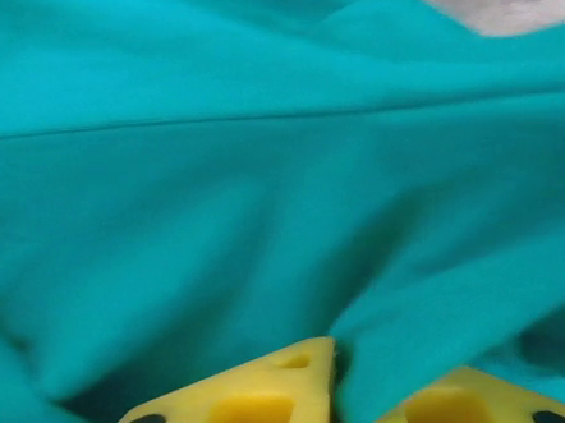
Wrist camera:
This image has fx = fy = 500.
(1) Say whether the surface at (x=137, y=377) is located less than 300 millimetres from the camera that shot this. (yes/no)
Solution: Yes
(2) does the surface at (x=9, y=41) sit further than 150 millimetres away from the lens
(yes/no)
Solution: Yes
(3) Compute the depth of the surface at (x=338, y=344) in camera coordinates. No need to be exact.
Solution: The depth is 86 millimetres.
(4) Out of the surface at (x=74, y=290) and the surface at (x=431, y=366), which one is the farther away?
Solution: The surface at (x=74, y=290) is further.
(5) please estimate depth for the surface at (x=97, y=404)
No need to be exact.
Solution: Approximately 158 millimetres.
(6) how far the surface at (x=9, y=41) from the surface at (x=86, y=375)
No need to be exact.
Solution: About 134 millimetres.
